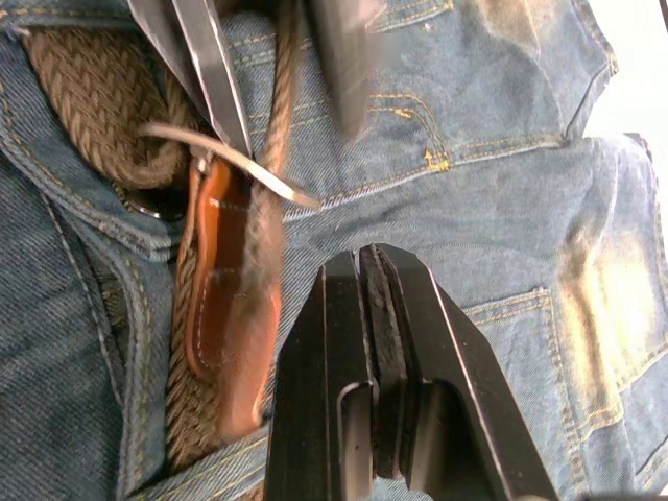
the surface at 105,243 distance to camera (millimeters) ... 115
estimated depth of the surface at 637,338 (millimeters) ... 339
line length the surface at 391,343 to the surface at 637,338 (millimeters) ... 367
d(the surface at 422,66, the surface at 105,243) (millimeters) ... 190
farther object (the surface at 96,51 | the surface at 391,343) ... surface at 96,51
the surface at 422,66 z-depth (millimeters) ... 231
